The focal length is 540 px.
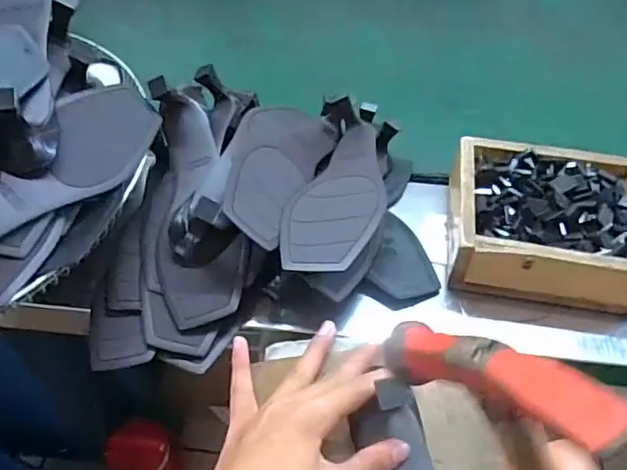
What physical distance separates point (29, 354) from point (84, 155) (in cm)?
58.1

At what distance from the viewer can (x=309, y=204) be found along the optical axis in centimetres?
47.3

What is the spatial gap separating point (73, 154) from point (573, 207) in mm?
436

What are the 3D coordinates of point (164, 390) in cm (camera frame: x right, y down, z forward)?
(-26.7, 28.1, 99.2)

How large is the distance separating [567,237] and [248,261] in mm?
282

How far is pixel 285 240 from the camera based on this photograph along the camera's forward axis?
17.37 inches

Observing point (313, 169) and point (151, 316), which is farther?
point (313, 169)

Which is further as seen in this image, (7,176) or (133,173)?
(133,173)

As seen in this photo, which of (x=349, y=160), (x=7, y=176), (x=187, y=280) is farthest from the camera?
(x=349, y=160)

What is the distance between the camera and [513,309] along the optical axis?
1.578 feet

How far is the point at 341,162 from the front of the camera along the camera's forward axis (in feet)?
1.73

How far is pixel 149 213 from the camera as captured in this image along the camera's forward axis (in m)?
0.51

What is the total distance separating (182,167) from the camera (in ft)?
1.70

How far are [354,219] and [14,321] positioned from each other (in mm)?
592

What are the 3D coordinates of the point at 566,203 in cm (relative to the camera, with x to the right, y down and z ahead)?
(23.1, -2.9, 48.5)

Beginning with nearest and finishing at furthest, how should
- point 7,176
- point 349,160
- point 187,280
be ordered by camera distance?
point 7,176
point 187,280
point 349,160

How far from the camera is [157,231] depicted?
19.67 inches

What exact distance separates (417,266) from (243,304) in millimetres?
159

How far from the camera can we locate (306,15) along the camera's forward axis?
3.294 feet

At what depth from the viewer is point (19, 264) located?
0.41 m

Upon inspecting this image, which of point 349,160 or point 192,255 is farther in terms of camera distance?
point 349,160

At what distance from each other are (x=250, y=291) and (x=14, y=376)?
2.163 ft

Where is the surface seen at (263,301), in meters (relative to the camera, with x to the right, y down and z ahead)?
(-0.043, 0.058, 0.476)
